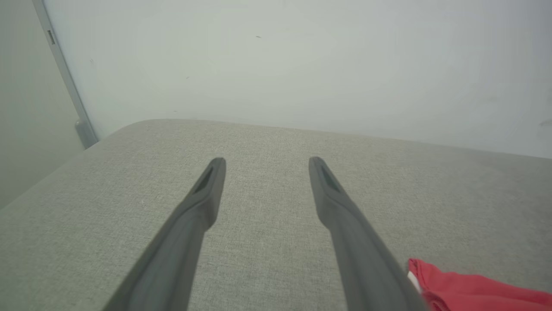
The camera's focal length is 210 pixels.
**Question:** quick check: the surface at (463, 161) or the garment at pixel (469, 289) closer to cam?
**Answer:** The garment at pixel (469, 289) is closer.

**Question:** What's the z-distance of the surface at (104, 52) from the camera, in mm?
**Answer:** It's roughly 642 mm from the lens.

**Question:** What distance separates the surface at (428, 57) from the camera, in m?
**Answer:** I'd say 0.527 m.

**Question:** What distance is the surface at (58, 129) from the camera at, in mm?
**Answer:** Its depth is about 711 mm.

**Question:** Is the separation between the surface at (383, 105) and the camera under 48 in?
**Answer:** yes

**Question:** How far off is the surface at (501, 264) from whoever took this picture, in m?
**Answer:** 0.206 m.

